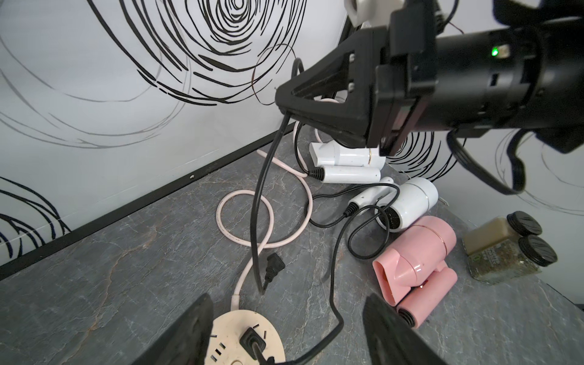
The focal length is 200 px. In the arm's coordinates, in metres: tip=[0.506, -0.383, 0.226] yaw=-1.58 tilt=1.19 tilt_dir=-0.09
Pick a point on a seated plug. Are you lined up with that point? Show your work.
Seated plug: pixel (251, 339)
Spot straight below the gripper: (259, 342)
Offset right in the picture ≈ -0.010 m
Offset up in the picture ≈ 0.002 m
Picture right, in the arm's axes = (cos(yaw), sin(yaw)) = (cos(-1.58), sin(-1.58)) = (-0.009, -1.000)
Picture up, in the arm's axes = (-sin(yaw), cos(yaw)) = (1.000, -0.009)
Move = offset right × picture right + offset up × picture up = -0.010 × (-0.009, -1.000) + 0.002 × (1.000, -0.009) = (0.002, 0.010) m
Goal = tip + move = (0.506, -0.383) + (0.002, 0.010) = (0.508, -0.373) m
Length of the move = √(0.002² + 0.010²) = 0.010 m
Lined up (within 0.02 m)? 0.010 < 0.02, so yes
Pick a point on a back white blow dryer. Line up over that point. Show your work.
Back white blow dryer: pixel (344, 158)
Spot straight below the gripper: (259, 342)
Offset right in the picture ≈ 0.146 m
Offset up in the picture ≈ 0.293 m
Picture right, in the arm's axes = (cos(yaw), sin(yaw)) = (cos(-1.58), sin(-1.58)) = (-0.009, -1.000)
Picture up, in the arm's axes = (-sin(yaw), cos(yaw)) = (1.000, -0.009)
Move = offset right × picture right + offset up × picture up = 0.146 × (-0.009, -1.000) + 0.293 × (1.000, -0.009) = (0.292, -0.149) m
Goal = tip + move = (0.506, -0.383) + (0.292, -0.149) = (0.798, -0.532) m
Length of the move = √(0.292² + (-0.149)²) = 0.328 m
Lined up before the move (within 0.02 m)? 0.328 ≥ 0.02, so no
